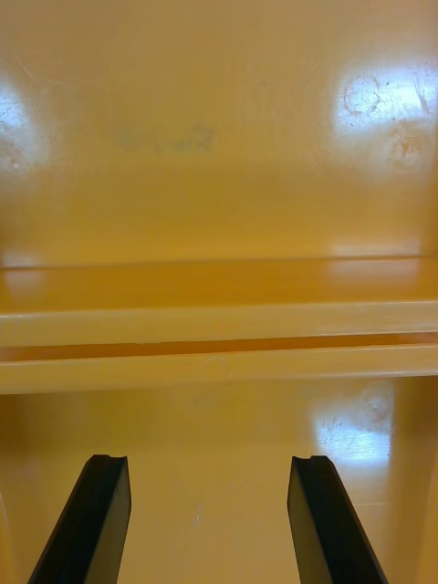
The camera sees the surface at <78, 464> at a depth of 24cm.
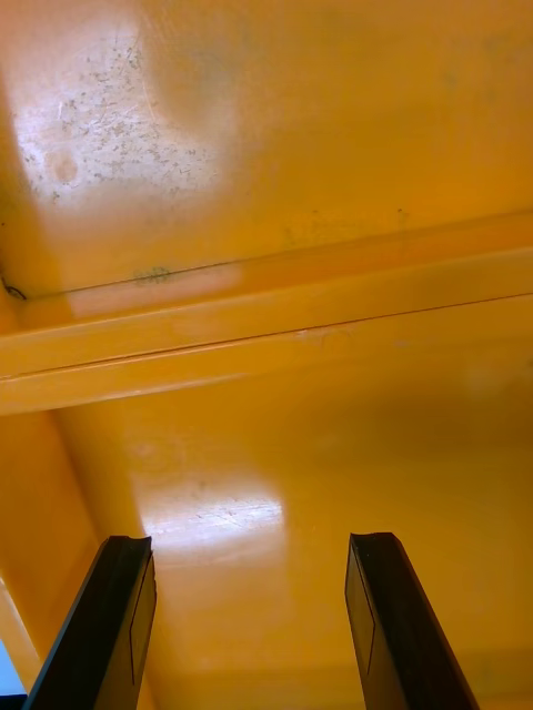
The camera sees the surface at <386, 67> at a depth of 18cm.
